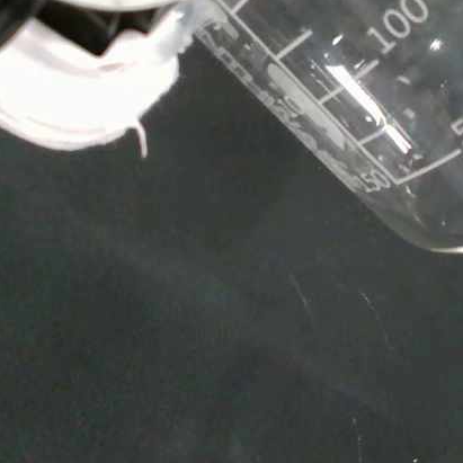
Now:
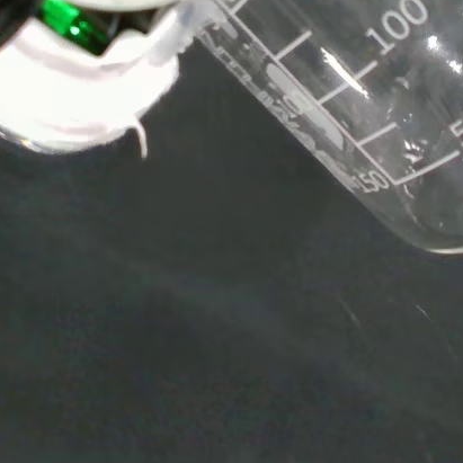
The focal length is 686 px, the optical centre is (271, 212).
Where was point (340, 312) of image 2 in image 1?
[293, 294]
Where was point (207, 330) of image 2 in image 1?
[164, 303]
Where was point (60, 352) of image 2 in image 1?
[10, 314]
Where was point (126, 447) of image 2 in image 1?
[72, 419]
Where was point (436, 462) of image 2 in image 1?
[363, 445]
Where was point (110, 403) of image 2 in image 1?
[59, 372]
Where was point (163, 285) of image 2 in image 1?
[124, 252]
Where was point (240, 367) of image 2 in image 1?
[193, 343]
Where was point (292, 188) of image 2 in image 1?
[260, 164]
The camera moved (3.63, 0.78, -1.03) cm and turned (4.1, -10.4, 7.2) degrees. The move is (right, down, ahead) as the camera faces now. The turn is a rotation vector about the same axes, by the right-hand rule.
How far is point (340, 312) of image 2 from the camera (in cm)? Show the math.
Match in image 1: (293, 294)
Lens distortion: small
Corrected for the turn = (293, 294) rotated by (-4.1, 10.4, -7.2) degrees = (434, 335)
Shift in x = 434 - 340 = 94 px
Pixels from centre = 434 - 271 = 163 px
Depth = (focal length * move right - pixels from centre * move ahead) / shift = (686 * 3.63 - 163 * (-1.03)) / 94 = (2490.18 - (-167.89)) / 94 = 2658.07 / 94 = 28.3 cm
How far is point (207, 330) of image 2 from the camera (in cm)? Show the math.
Match in image 1: (164, 303)
Lens distortion: small
Corrected for the turn = (164, 303) rotated by (-4.1, 10.4, -7.2) degrees = (304, 357)
Shift in x = 304 - 207 = 97 px
Pixels from centre = 304 - 271 = 33 px
Depth = (focal length * move right - pixels from centre * move ahead) / shift = (686 * 3.63 - 33 * (-1.03)) / 97 = (2490.18 - (-33.99)) / 97 = 2524.17 / 97 = 26.0 cm
